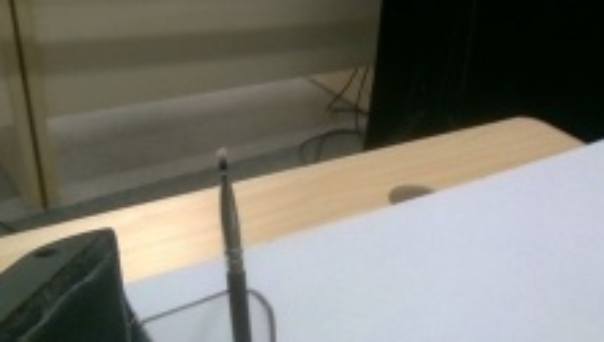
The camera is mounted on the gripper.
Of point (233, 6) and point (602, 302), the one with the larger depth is point (233, 6).
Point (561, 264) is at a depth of 0.381m.
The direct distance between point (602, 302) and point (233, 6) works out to 1.341m.
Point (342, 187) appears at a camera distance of 0.479m.
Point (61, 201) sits 1.522m from the camera.
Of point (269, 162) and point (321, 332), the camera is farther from point (269, 162).
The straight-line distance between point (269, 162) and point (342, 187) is 1.312m.
